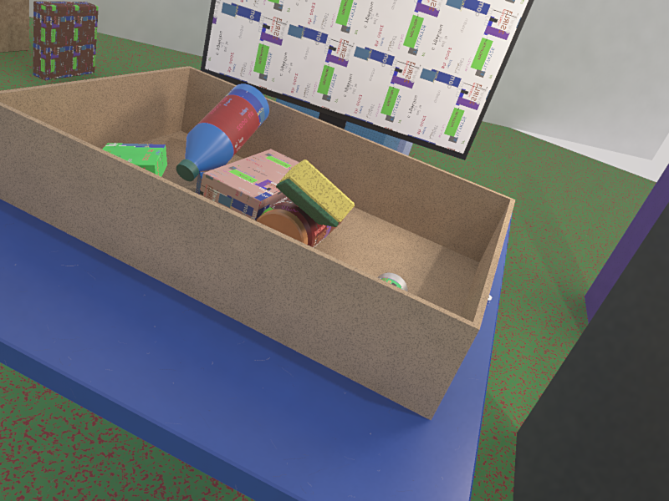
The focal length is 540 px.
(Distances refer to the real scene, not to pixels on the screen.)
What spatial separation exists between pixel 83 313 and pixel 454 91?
29.30 inches

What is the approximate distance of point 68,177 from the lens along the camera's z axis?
598mm

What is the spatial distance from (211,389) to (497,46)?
2.534ft

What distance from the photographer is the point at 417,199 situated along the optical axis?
34.35 inches

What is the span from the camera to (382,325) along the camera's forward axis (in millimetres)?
517

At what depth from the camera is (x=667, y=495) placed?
2.273 feet

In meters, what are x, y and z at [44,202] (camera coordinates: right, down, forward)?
(-0.339, -0.056, 0.628)

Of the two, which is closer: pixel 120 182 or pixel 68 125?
pixel 120 182

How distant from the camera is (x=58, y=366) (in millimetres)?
466

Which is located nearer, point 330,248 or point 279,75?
point 330,248

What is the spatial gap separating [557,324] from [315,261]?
5.770 ft

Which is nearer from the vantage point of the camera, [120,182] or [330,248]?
[120,182]

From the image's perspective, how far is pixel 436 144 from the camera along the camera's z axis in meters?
1.036

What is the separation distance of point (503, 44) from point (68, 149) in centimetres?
72.8

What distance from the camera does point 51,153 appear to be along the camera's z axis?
59.4cm

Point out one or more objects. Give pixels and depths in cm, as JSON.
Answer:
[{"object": "sponge", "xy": [315, 194], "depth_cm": 57.3}, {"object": "monitor", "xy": [372, 60], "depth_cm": 98.2}, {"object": "bottle", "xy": [223, 131], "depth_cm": 77.9}]

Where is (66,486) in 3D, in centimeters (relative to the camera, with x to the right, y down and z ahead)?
(-49.6, 43.7, 99.2)

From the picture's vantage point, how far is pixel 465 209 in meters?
0.849
